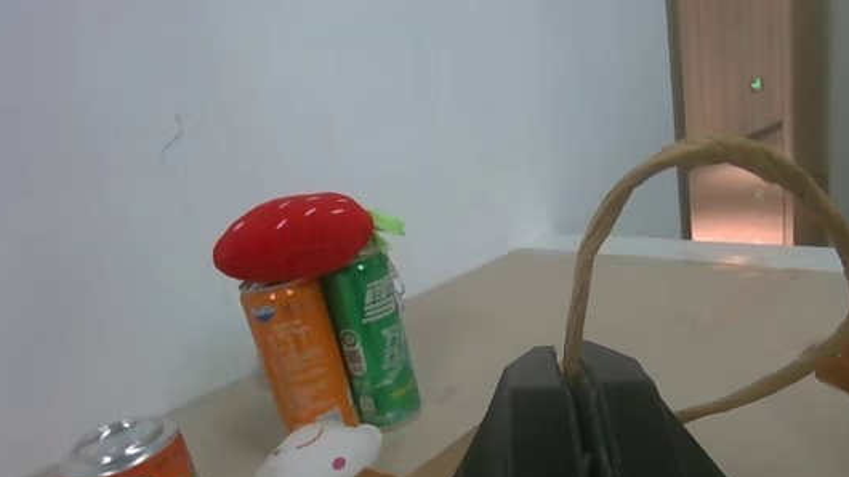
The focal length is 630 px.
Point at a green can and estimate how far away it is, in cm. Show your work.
Pixel: (374, 336)
Edge pixels: (340, 347), (405, 329)
Apparent size = sqrt((405 - 340)^2 + (347 - 329)^2) = 67 px
Physical size: about 5.4 cm
Depth = focal length * physical size / apparent size = 630 * 5.4 / 67 = 50.8 cm
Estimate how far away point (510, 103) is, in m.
0.918
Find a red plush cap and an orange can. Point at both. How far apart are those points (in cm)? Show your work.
Red plush cap: pixel (292, 234), depth: about 44.3 cm
Orange can: pixel (295, 352), depth: about 46.5 cm
Gap across the image: about 8.4 cm
Depth gap = 46.5 - 44.3 = 2.2 cm
Straight-line distance = sqrt(gap across the image^2 + depth gap^2) = sqrt(8.4^2 + 2.2^2) = 8.7 cm
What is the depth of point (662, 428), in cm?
7.1
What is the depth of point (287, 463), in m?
0.421
